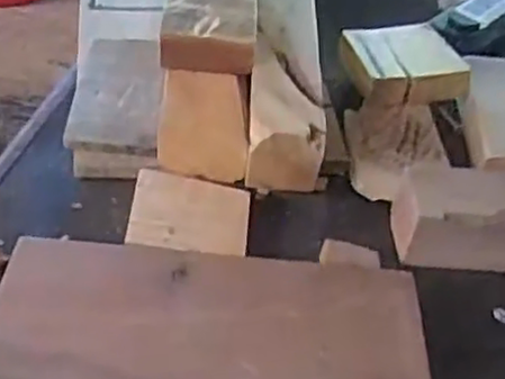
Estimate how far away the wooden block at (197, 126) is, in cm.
48.0
